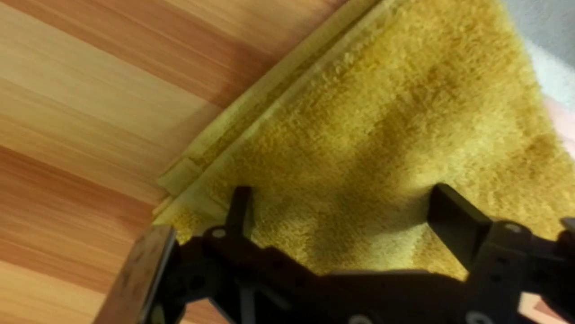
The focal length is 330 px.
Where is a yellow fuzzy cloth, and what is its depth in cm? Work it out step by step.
Position in the image: (394, 109)
Endpoints: (197, 138), (557, 138)
Apparent size = 557 − 197 = 360 px
Real size ≈ 17.1 cm
Distance = focal length × real size ÷ apparent size = 330 × 17.1 ÷ 360 = 15.7 cm
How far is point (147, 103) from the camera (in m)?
0.147
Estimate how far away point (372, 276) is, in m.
0.092
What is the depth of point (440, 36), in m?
0.141
